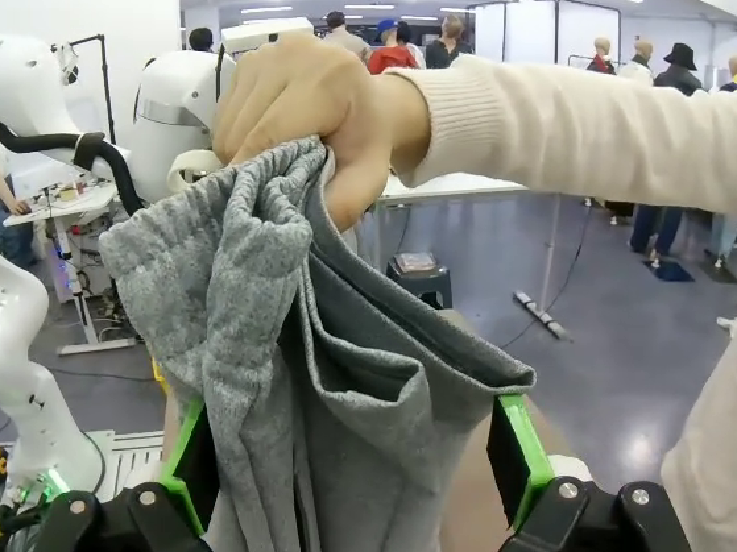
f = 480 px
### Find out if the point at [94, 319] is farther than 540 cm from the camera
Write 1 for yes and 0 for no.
0

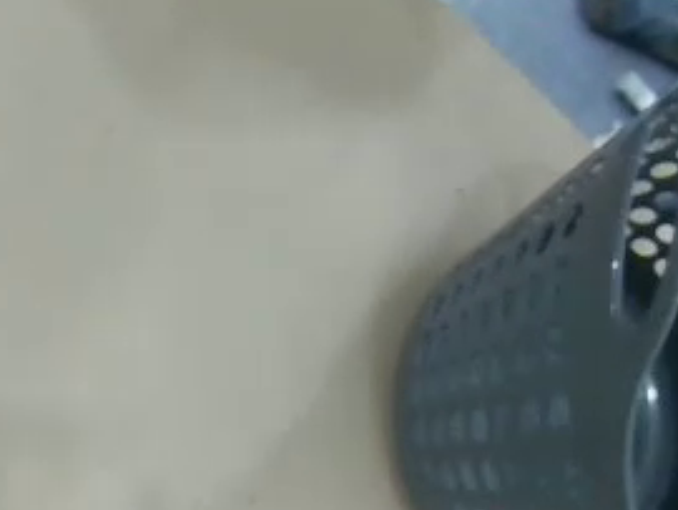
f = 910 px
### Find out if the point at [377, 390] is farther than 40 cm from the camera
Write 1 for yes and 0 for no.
1

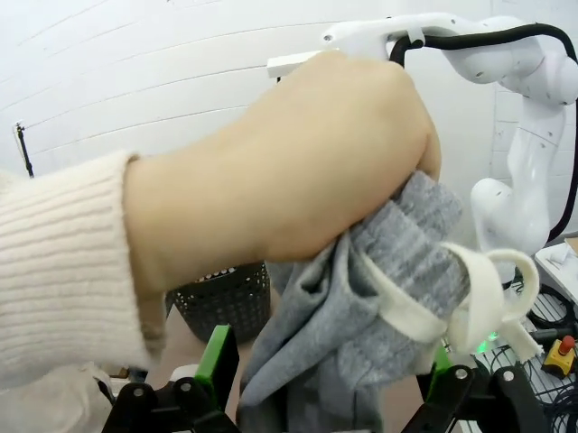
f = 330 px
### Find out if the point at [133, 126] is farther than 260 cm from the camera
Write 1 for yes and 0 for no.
0

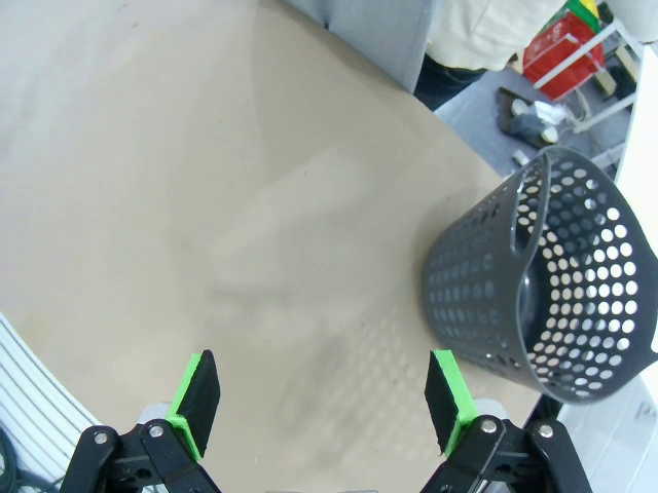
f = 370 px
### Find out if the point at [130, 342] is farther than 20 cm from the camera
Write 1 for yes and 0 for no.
1

